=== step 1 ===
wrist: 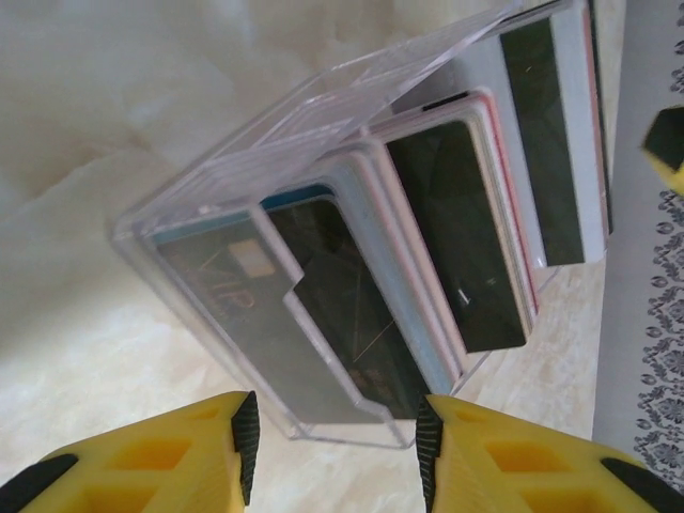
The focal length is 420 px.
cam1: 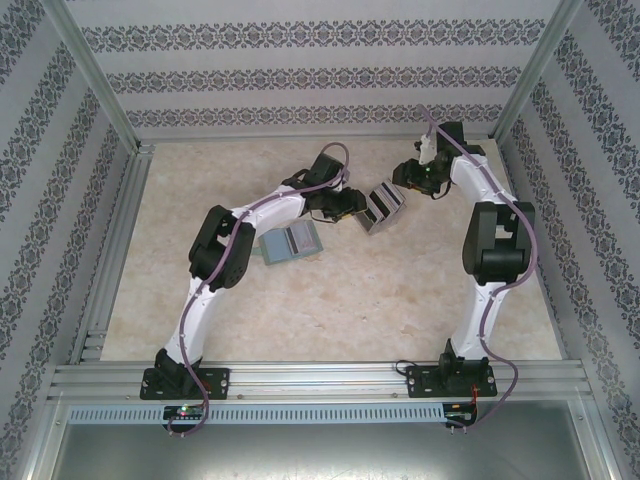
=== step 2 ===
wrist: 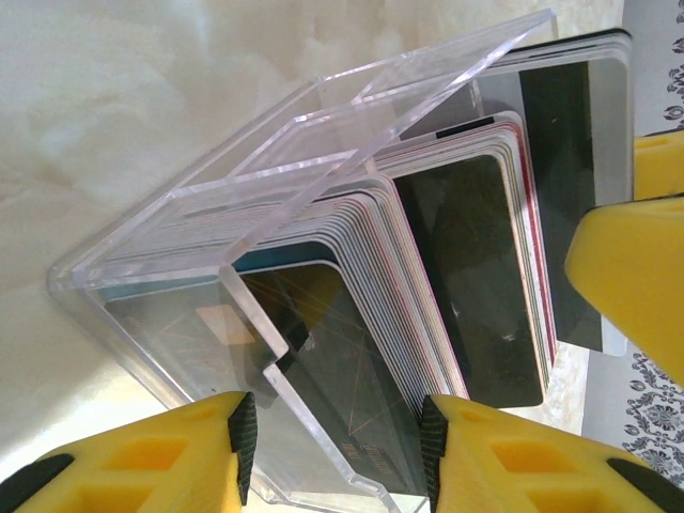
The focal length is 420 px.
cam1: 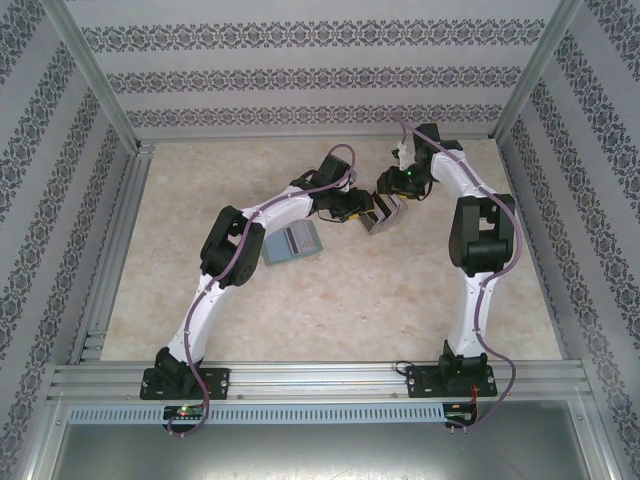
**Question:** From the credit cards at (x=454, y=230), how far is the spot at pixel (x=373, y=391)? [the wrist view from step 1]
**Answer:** 5.3 cm

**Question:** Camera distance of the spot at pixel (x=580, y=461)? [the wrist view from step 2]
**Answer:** 6.2 cm

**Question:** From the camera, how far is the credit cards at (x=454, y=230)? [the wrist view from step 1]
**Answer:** 11.5 cm

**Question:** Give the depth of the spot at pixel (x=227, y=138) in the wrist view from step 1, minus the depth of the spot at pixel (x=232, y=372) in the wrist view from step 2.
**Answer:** 4.1 cm

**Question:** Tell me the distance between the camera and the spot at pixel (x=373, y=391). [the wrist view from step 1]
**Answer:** 12.5 cm

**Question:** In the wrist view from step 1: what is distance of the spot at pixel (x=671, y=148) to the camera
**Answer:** 14.5 cm

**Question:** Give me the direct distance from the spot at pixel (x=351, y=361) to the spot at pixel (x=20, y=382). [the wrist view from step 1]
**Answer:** 8.3 cm

